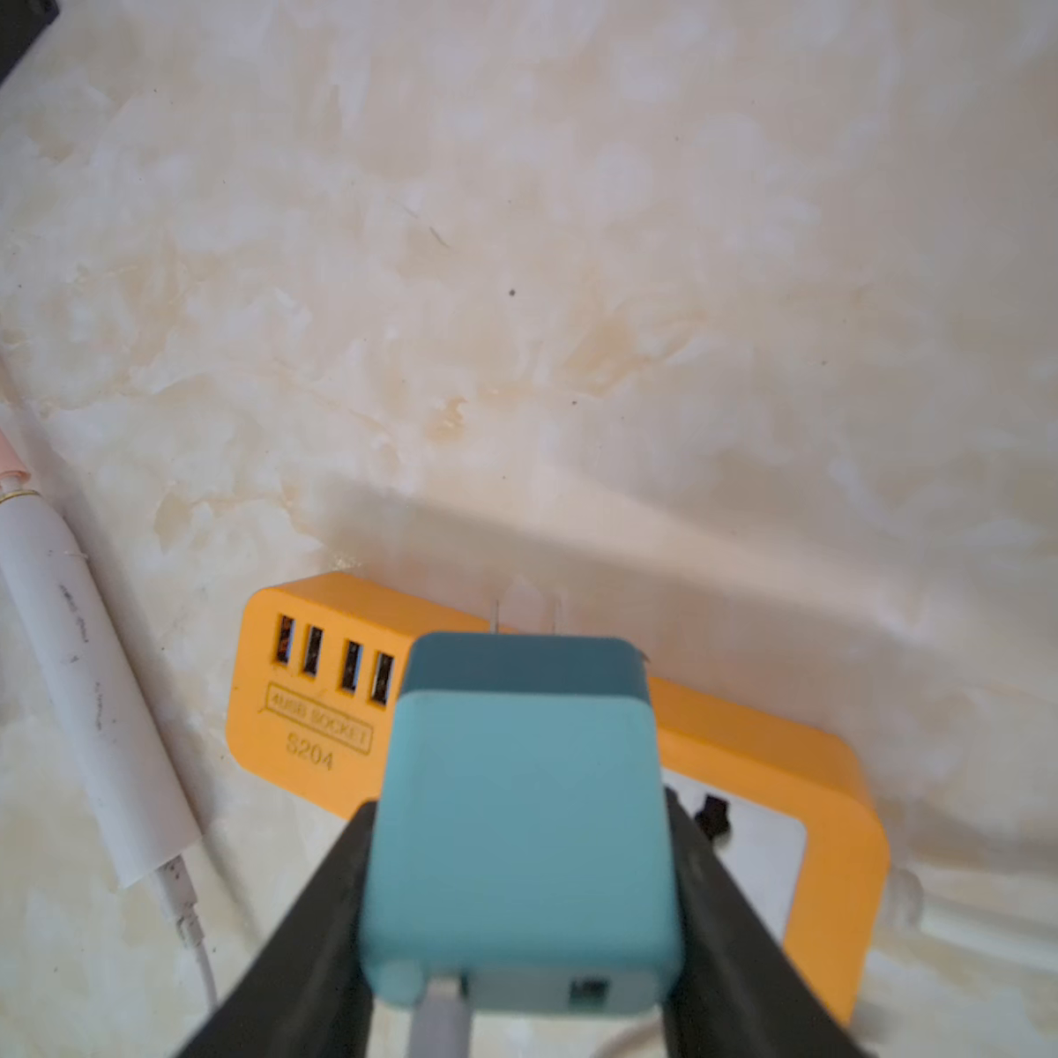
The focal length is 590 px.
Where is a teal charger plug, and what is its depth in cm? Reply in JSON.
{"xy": [518, 883], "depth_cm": 7.2}
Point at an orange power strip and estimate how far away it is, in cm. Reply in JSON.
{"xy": [331, 629], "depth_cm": 15.1}
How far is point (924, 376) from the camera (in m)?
0.13
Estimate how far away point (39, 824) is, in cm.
23.2
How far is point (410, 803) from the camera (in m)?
0.08
